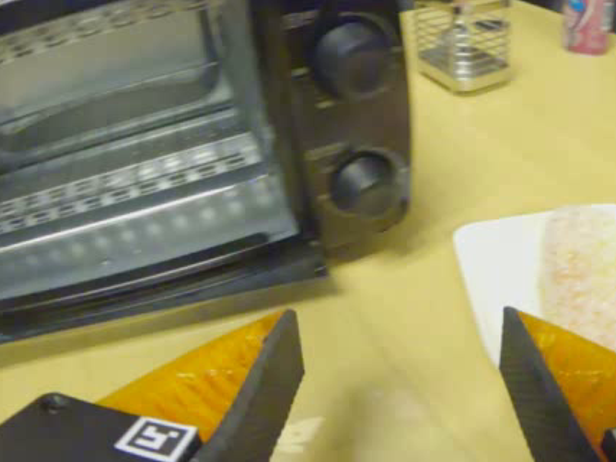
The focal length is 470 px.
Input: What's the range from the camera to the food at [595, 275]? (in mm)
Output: 225 millimeters
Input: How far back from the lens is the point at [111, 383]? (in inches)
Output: 9.0 inches
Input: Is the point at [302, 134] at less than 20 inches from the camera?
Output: yep
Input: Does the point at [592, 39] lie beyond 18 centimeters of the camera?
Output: yep
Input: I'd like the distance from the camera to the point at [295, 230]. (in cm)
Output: 24.9 centimeters
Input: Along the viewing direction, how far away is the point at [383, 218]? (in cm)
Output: 25.5 centimeters
